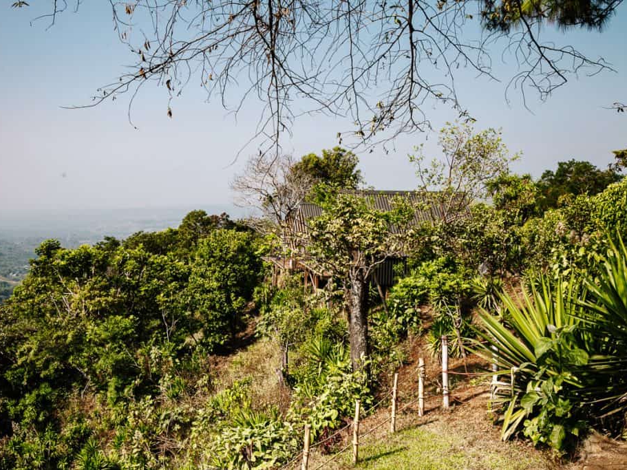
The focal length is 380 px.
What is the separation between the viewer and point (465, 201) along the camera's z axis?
12.7 meters

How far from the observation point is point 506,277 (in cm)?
1034

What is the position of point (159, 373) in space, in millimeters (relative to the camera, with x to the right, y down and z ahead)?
(-5617, 5040, 13696)

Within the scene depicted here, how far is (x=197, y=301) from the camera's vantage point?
16.2 meters

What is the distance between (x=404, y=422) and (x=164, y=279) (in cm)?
1387

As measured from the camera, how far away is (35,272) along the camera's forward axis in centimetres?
1489

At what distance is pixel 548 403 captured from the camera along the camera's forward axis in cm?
351

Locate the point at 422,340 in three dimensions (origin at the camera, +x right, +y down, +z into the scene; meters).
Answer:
(2.79, 2.71, 9.88)

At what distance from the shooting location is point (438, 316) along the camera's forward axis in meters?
9.03

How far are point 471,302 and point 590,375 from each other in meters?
7.64

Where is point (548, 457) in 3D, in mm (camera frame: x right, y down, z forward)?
(2239, 2125, 3735)

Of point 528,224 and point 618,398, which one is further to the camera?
point 528,224

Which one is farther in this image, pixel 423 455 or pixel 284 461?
pixel 284 461

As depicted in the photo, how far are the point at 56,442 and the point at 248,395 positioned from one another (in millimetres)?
7733

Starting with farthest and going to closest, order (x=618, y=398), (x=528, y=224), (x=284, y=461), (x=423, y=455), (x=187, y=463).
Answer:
(x=528, y=224) > (x=187, y=463) > (x=284, y=461) > (x=423, y=455) > (x=618, y=398)

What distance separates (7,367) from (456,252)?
16.2 metres

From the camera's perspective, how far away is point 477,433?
4722 millimetres

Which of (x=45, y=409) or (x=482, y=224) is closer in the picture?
(x=482, y=224)

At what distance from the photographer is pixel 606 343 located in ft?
12.0

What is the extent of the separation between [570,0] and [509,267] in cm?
765

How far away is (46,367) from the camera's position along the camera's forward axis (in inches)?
550

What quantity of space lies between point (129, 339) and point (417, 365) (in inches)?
447

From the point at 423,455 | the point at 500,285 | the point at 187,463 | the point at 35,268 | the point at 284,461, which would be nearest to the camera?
the point at 423,455
